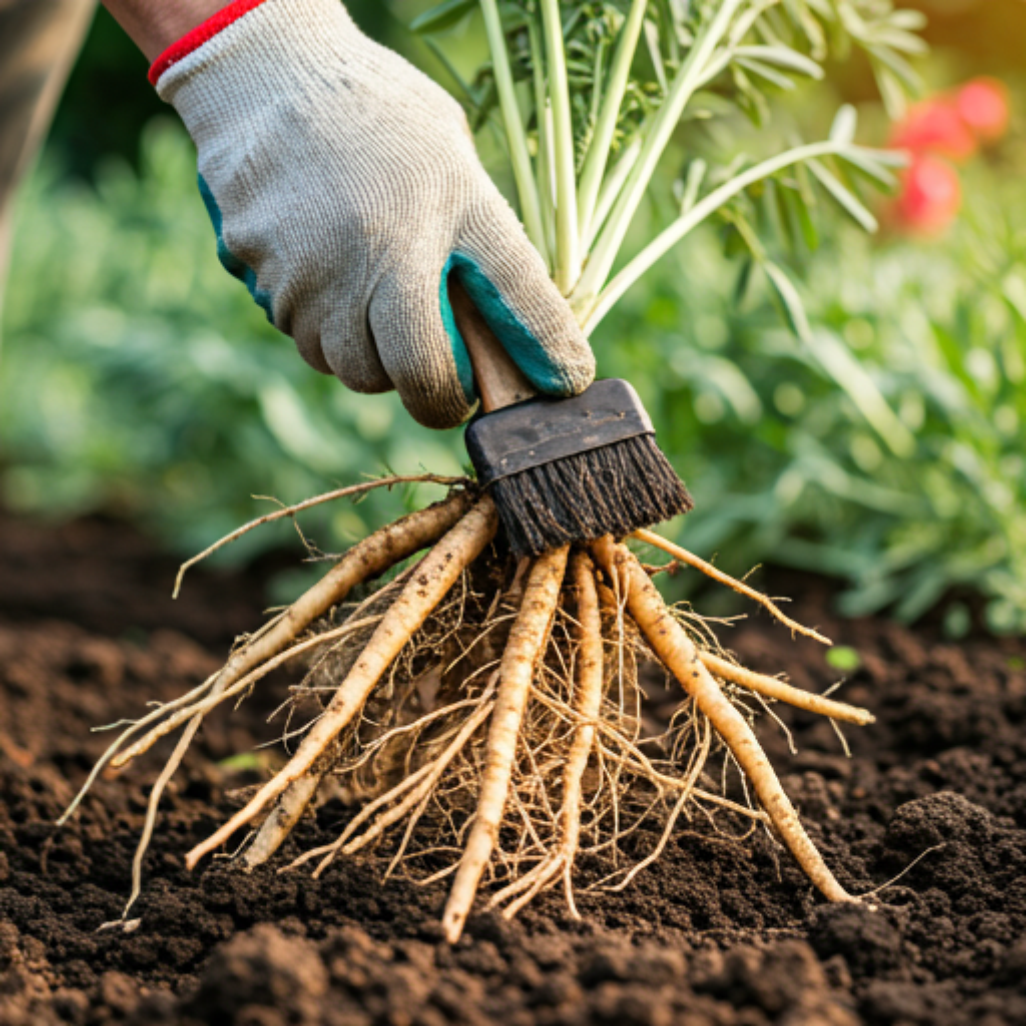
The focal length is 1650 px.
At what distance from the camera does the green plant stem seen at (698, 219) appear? 762 mm
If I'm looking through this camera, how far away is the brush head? 673 mm
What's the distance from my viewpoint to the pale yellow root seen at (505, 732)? 667 mm
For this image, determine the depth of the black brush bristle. 672 mm
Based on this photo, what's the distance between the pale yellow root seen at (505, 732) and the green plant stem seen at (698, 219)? 258 mm
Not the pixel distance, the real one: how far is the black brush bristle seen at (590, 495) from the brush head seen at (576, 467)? 13 mm
